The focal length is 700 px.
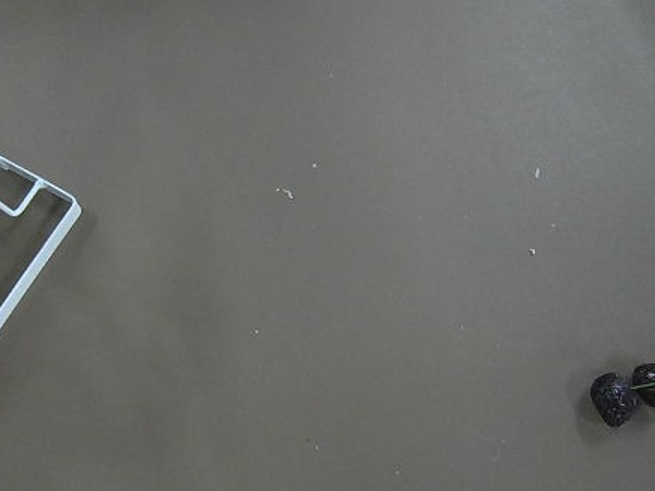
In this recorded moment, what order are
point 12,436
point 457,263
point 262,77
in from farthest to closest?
point 262,77, point 457,263, point 12,436

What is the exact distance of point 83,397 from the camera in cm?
39.2

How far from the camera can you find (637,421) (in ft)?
1.382

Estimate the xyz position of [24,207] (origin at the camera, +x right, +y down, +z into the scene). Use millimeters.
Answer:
(-185, -23, 423)

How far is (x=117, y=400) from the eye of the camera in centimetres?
39.4

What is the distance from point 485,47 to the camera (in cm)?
49.9

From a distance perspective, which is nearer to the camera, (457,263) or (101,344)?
(101,344)

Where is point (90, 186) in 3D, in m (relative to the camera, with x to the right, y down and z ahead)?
(-0.148, -0.037, 0.435)

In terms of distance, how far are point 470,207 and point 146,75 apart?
0.754 ft

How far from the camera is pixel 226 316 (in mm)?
417

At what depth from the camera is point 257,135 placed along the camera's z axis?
0.459m

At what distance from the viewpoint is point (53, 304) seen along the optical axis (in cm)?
40.8

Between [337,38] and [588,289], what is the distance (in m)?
0.235

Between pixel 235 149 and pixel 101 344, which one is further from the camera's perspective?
pixel 235 149

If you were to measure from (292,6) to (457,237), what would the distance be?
0.198 m

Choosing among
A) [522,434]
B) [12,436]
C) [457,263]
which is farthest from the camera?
[457,263]

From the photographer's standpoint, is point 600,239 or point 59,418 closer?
point 59,418

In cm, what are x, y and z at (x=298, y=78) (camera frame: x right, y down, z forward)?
(-2.0, -11.2, 47.6)

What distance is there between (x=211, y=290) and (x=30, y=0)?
0.240 metres

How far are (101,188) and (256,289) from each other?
0.117 metres

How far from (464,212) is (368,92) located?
0.341ft

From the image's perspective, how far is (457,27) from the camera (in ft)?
1.647

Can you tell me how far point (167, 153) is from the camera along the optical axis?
17.65 inches
